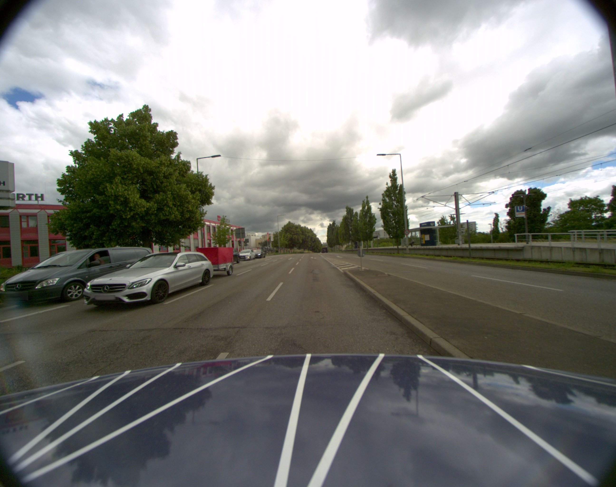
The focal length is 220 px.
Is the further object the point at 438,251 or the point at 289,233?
the point at 289,233

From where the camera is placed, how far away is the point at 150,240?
16794 mm

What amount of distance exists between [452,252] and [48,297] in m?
30.2

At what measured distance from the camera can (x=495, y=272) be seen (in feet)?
35.5

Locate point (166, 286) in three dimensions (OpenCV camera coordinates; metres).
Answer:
(-4.36, 1.25, 6.60)

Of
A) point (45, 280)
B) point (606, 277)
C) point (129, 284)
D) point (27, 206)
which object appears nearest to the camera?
point (129, 284)

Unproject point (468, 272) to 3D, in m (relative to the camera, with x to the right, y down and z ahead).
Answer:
(8.08, 1.34, 10.95)

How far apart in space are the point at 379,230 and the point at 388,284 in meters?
49.3

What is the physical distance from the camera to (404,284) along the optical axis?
7776 mm

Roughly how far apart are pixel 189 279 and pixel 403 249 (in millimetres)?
34648

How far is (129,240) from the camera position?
16958mm

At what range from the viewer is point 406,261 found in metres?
18.3

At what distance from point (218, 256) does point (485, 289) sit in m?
11.3

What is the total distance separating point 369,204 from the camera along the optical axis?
124ft

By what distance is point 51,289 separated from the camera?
6806 millimetres

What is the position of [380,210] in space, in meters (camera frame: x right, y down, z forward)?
(8.80, -4.41, 26.84)

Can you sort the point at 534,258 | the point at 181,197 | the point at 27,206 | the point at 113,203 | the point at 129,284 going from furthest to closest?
the point at 27,206 > the point at 534,258 > the point at 181,197 > the point at 113,203 > the point at 129,284

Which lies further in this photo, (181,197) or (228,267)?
(181,197)

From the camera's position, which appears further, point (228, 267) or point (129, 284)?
point (228, 267)

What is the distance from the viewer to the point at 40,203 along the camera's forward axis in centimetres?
2588

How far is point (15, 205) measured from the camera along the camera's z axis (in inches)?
618

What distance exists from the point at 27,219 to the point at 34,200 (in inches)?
93.6

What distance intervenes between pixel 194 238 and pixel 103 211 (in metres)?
27.3
